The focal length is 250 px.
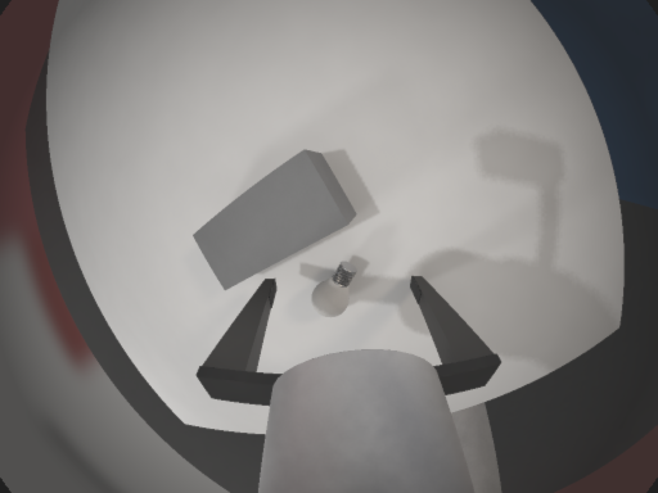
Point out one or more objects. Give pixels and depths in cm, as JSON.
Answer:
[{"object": "block", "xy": [275, 218], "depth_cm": 13.3}, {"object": "bulb", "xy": [334, 292], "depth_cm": 14.9}]

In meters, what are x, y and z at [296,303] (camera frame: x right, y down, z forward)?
(-0.025, 0.043, 0.184)

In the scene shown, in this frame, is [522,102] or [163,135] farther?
[163,135]

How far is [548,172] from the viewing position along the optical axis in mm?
112

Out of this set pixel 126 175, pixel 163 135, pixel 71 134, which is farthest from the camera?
pixel 71 134

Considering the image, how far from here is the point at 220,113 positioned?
0.507 ft

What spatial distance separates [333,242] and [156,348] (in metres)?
0.309

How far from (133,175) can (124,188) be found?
0.085 ft

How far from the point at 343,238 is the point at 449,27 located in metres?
0.159

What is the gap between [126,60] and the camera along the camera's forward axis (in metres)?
0.159

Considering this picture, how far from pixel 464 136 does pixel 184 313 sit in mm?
288

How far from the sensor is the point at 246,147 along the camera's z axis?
0.157 m

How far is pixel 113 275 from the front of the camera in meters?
0.257

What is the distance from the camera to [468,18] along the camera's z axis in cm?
9.4

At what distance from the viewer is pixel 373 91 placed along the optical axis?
128mm

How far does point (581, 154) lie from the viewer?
0.099 meters

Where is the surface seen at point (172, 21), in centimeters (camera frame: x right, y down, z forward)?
(-15.1, -21.7, 13.6)
